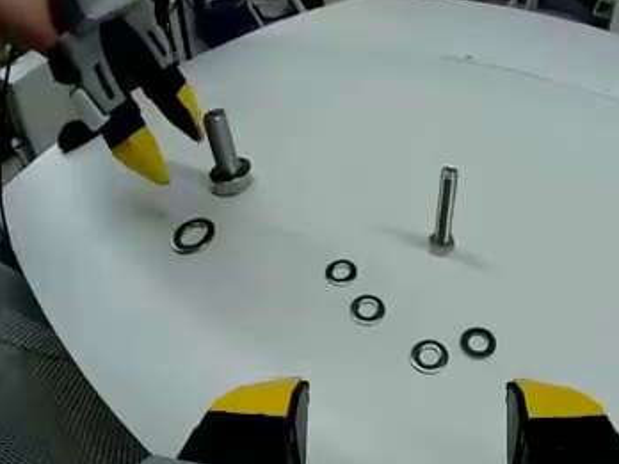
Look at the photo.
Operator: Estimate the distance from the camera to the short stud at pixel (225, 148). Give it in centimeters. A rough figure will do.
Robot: Roughly 29 cm
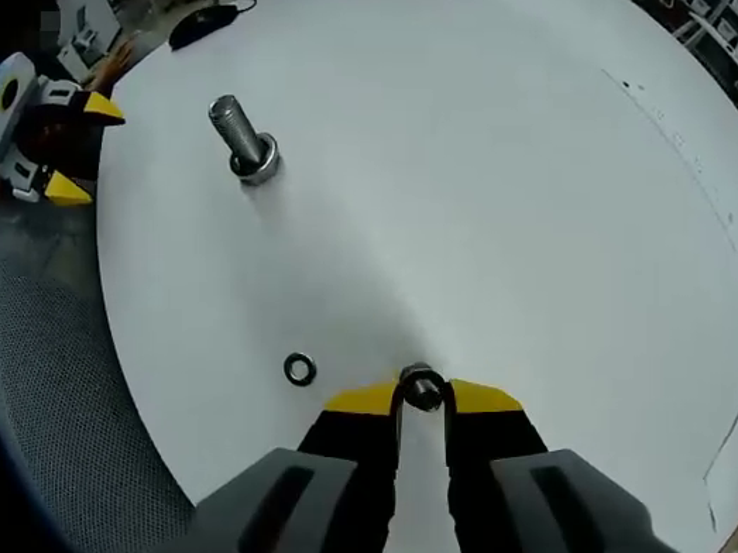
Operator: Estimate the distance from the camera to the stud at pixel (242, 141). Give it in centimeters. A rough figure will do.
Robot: Roughly 16 cm
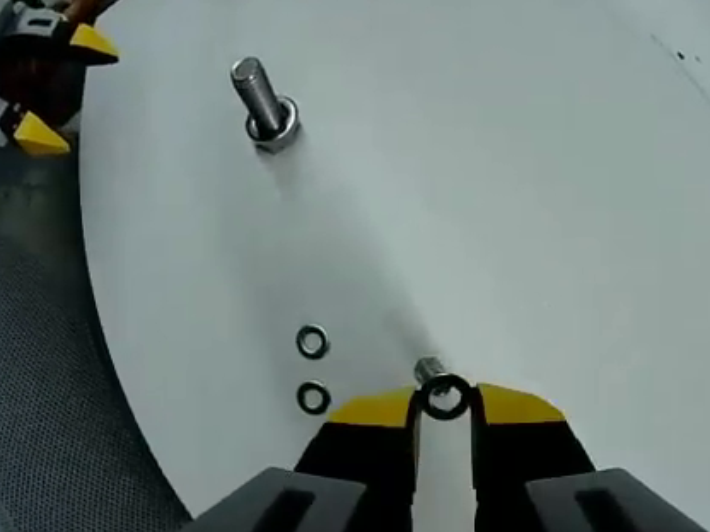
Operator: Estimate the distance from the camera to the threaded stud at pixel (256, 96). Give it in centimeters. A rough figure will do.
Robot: Roughly 18 cm
